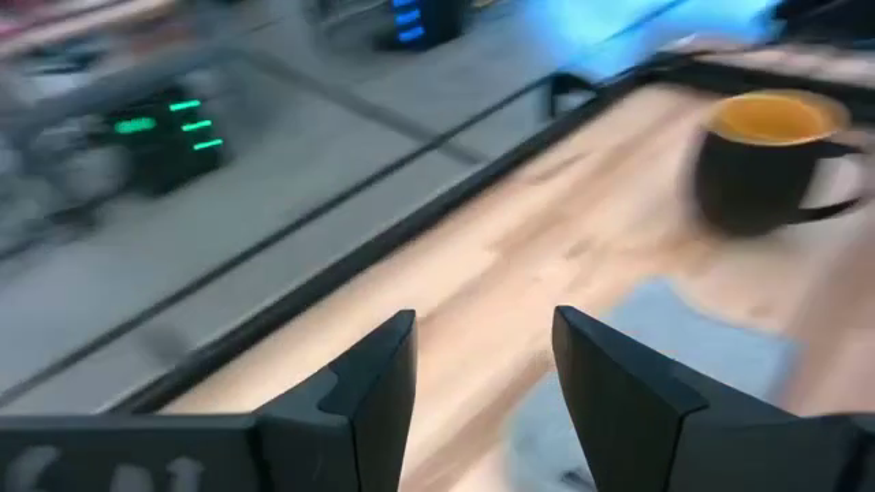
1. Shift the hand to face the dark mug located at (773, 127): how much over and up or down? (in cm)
right by 28.1 cm, up by 2.5 cm
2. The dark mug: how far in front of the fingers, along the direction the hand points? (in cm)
about 30.5 cm
